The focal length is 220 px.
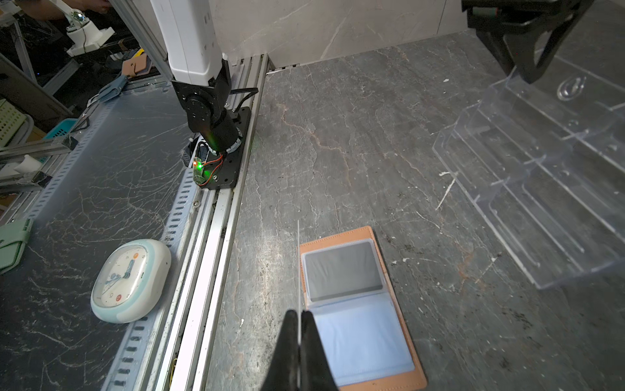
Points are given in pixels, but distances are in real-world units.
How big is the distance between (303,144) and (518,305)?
343mm

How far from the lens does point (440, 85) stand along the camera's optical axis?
1.326 ft

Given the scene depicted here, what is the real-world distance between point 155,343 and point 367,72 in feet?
1.880

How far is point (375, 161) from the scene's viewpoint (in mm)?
352

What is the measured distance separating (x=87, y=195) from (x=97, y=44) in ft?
2.864

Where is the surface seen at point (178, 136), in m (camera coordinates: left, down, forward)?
(0.276, -0.126, 0.501)

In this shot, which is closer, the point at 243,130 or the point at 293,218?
the point at 293,218

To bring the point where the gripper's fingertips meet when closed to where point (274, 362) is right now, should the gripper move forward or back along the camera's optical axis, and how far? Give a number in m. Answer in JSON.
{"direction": "back", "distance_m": 0.029}

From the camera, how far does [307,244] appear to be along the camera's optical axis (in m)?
0.301

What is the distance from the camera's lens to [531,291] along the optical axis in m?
0.228

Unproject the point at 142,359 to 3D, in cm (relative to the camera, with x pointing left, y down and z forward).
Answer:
(19.7, 19.4, 27.5)

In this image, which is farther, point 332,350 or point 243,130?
point 243,130

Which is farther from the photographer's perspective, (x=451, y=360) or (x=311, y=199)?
(x=311, y=199)

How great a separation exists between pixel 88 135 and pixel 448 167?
0.841 metres

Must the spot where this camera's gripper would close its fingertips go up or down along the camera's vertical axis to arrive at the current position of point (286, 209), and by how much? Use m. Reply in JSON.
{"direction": "up", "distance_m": 0.030}

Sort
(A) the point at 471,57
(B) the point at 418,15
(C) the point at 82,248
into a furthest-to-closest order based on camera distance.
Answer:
1. (B) the point at 418,15
2. (A) the point at 471,57
3. (C) the point at 82,248

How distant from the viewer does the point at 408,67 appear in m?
0.451

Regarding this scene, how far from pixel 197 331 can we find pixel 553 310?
15.48 inches

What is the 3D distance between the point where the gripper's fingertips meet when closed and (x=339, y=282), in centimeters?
18.3

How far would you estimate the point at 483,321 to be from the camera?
0.736ft

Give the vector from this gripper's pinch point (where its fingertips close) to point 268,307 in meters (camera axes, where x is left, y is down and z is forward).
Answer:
(0.038, 0.083, 0.182)

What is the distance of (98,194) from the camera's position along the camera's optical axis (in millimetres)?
456

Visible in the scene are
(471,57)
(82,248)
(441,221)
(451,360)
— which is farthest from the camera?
(471,57)

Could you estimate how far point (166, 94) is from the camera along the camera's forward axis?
0.611 m

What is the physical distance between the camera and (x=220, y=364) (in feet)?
0.842

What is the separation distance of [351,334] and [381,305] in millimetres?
45

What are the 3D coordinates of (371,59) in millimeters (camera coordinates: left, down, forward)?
(-162, -285, 493)
